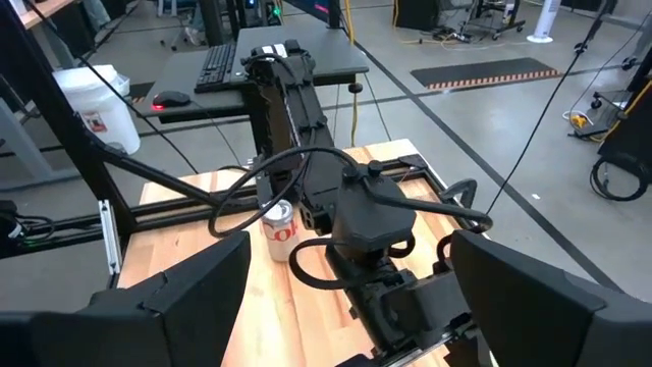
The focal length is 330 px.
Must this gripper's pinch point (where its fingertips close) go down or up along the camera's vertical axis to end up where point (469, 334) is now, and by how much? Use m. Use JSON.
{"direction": "down", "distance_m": 0.112}

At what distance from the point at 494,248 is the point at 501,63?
4.348m

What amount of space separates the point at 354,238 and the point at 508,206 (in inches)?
81.58

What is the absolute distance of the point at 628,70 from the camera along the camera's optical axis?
3.267 meters

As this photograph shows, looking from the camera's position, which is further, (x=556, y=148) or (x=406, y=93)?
(x=406, y=93)

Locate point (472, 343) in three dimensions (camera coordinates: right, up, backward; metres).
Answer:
(0.132, -0.139, -0.290)

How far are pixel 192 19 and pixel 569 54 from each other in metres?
4.698

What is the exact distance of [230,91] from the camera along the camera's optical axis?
1.155m

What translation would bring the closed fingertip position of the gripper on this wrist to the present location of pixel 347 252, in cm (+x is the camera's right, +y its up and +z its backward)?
(1.2, -4.2, -19.5)

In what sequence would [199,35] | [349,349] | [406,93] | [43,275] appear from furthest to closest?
[199,35] → [406,93] → [43,275] → [349,349]

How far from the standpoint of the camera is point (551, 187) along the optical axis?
6.983 feet

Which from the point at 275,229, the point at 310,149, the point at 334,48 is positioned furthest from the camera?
the point at 334,48

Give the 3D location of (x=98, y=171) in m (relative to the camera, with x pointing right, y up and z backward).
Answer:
(-0.436, 0.027, -0.635)

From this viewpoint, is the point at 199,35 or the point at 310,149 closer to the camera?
the point at 310,149

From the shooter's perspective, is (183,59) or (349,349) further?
(183,59)

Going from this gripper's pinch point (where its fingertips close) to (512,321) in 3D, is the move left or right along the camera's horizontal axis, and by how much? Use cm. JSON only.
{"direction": "right", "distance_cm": 3.4}

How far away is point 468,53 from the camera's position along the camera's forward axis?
13.091 feet

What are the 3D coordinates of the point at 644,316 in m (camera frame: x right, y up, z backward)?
(0.053, -0.021, -0.054)

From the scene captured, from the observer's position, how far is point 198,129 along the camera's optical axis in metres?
2.758

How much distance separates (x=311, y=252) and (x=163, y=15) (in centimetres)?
594.2

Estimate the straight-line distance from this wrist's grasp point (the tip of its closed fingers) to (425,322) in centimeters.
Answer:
17.5

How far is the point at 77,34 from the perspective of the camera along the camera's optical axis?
3.745 m

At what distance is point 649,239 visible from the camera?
5.817 feet

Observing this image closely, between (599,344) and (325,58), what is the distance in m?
1.222

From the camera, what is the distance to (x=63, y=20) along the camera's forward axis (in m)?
3.583

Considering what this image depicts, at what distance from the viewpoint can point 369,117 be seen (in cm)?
288.7

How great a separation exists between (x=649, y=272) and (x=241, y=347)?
204.2cm
